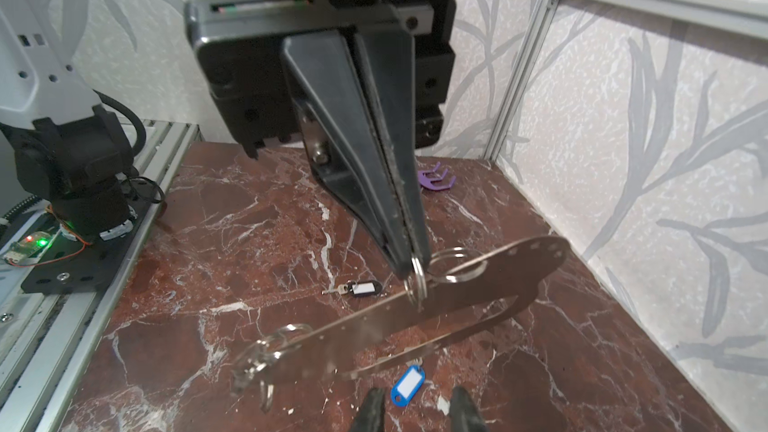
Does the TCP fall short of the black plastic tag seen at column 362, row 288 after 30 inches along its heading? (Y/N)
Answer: N
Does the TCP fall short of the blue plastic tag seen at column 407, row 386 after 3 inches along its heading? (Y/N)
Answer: Y
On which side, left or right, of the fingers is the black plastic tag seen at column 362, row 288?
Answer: I'd say left.
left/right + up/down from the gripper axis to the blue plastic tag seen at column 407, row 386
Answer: The in-plane displacement from the gripper axis to the blue plastic tag seen at column 407, row 386 amounts to 0.2 inches left and 8.4 inches down.
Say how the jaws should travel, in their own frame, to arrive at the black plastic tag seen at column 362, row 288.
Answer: Move 2.7 inches left, 6.9 inches down and 11.1 inches forward.
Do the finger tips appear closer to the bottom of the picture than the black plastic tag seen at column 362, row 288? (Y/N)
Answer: Y.
